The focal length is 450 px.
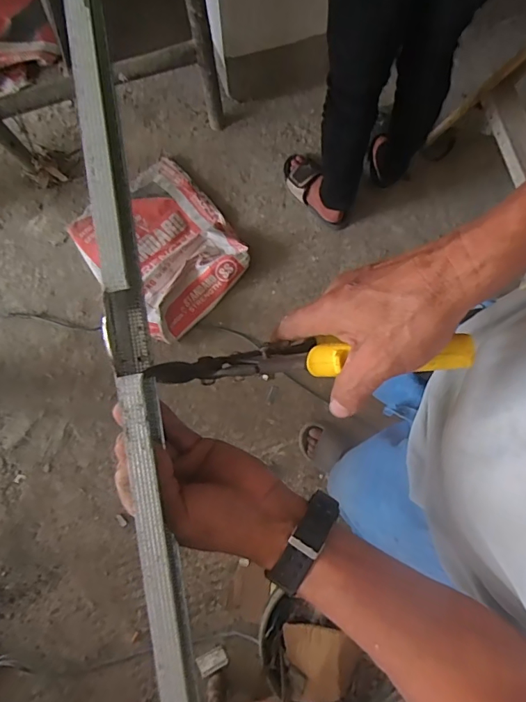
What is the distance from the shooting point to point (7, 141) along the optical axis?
1.265m

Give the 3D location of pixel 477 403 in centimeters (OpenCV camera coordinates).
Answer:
(17.1, 4.2, 35.9)

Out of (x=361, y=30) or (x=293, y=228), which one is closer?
(x=361, y=30)

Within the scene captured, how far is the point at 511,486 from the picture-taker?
0.304 meters

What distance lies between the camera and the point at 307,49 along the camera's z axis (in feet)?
4.440

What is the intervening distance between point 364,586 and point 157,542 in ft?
0.489

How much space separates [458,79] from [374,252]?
0.707m

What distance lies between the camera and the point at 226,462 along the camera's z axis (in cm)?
37.3

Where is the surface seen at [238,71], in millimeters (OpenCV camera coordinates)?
(-76, -865, 1399)

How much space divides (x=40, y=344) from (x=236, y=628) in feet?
3.380

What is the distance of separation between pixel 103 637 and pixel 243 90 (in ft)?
5.620

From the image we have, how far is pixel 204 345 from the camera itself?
4.648 feet

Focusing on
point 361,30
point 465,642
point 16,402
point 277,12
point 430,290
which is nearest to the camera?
point 430,290

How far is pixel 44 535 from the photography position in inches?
51.96

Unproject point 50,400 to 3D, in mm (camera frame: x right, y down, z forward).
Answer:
(-648, 152, 1377)

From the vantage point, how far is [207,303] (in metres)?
1.396

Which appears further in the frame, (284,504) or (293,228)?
(293,228)

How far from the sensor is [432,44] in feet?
3.198

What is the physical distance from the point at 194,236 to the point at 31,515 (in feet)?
3.154

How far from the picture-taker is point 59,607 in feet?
4.244

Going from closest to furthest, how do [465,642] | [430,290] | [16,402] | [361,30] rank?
[430,290] < [465,642] < [361,30] < [16,402]

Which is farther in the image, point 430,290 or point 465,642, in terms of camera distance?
point 465,642

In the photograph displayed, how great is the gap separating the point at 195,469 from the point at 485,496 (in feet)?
0.728
